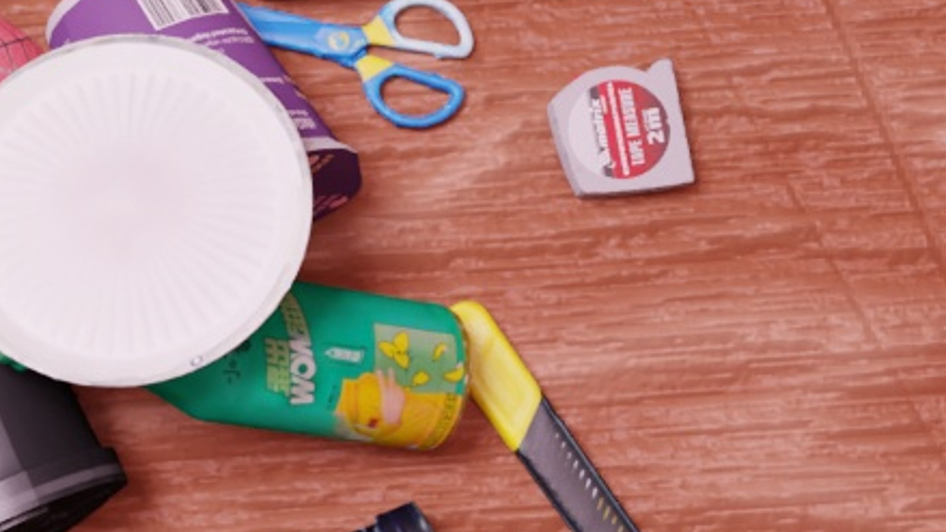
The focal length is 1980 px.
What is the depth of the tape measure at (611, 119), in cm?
93.6
